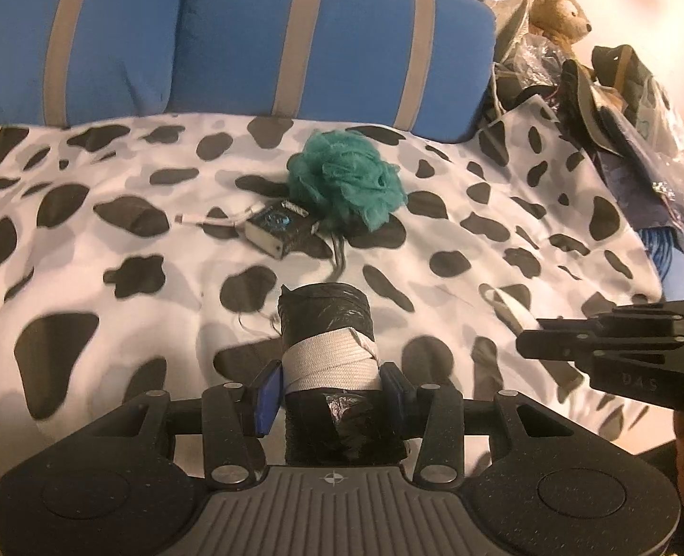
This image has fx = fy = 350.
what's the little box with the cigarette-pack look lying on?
the spotted cloth
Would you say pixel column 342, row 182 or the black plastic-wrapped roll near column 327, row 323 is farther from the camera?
Depth comparison of pixel column 342, row 182 and the black plastic-wrapped roll near column 327, row 323: the farther is pixel column 342, row 182.
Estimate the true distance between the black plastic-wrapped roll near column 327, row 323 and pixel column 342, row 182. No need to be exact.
The direct distance between the black plastic-wrapped roll near column 327, row 323 and pixel column 342, row 182 works out to 9 inches.
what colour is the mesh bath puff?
it's teal green.
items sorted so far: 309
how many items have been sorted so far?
309 items have been sorted so far.
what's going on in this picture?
a gripper is holding a wrapped bundle over a bed or couch with a patterned cover, with some small items and cushions further back.
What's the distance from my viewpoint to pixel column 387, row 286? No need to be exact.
The camera sees pixel column 387, row 286 at a depth of 14 inches.
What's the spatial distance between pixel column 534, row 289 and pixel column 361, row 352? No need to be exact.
From pixel column 534, row 289 to pixel column 361, row 352 it is 14 inches.
